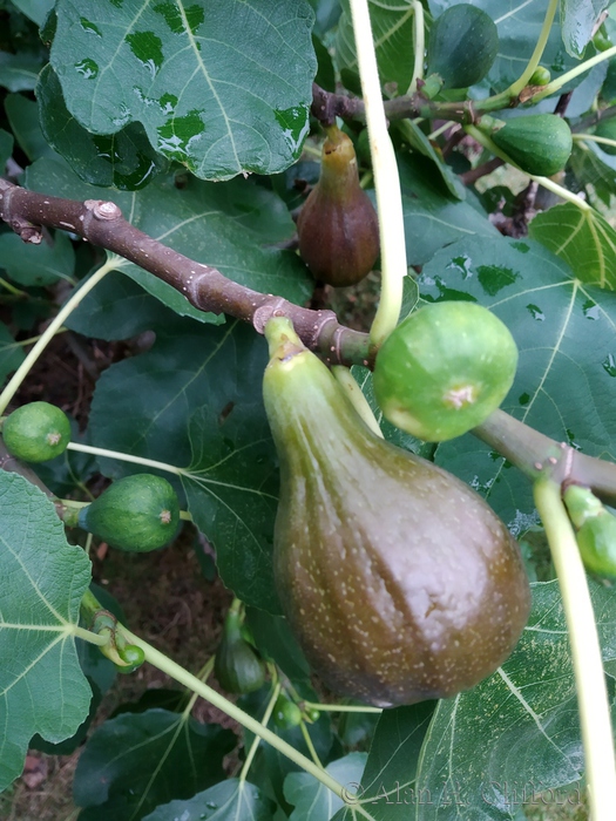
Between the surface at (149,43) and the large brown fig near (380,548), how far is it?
Straight-line distance, the large brown fig near (380,548) to the surface at (149,43): 12.8 centimetres.
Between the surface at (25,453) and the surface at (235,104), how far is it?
Straight-line distance, the surface at (235,104) to the surface at (25,453): 10.1 centimetres.
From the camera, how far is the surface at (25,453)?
The camera is separated from the surface at (25,453) by 22.4 centimetres.
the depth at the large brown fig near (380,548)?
Along the camera's viewing axis, the large brown fig near (380,548) is 15.2 centimetres out.
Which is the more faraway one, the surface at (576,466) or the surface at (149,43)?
Comparing the surface at (149,43) and the surface at (576,466), the more distant object is the surface at (149,43).
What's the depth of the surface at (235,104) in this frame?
The distance from the camera to the surface at (235,104) is 20.2 centimetres.
